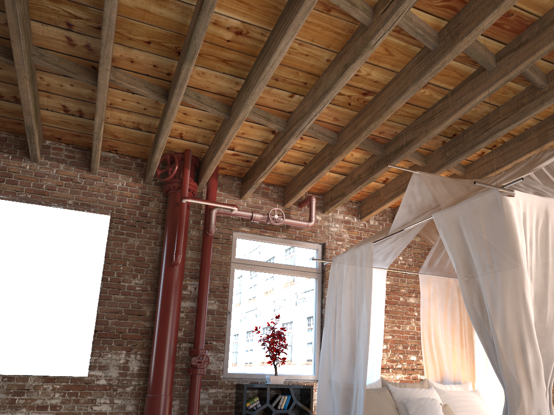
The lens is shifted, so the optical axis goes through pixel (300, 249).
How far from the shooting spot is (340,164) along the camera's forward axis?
5733 millimetres

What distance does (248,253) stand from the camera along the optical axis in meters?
6.03

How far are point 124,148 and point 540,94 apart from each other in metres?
4.27

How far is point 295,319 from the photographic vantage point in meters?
6.08

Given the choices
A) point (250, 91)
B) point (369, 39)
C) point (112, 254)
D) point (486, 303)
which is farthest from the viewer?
point (112, 254)

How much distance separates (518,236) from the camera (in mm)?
2828

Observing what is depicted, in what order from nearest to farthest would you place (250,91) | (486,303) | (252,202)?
(486,303), (250,91), (252,202)

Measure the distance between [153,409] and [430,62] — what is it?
4090 mm

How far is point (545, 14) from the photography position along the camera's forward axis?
3.49 metres

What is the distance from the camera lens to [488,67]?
389cm

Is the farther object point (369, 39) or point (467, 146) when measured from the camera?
point (467, 146)

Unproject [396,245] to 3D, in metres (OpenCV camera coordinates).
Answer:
(0.98, -0.03, 4.91)

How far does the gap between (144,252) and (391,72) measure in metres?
3.25

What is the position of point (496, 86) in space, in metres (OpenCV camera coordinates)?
(1.58, -1.32, 3.88)

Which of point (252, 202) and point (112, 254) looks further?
point (252, 202)

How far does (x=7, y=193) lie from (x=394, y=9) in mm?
4204

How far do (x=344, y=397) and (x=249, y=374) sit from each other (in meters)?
1.74

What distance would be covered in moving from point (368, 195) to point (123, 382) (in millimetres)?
3856

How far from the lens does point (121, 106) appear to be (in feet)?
15.2

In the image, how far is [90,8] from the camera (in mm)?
3472

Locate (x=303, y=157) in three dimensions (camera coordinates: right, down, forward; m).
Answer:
(0.03, -1.07, 5.57)

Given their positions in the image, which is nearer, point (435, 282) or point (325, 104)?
point (325, 104)

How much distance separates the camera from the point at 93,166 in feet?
17.1
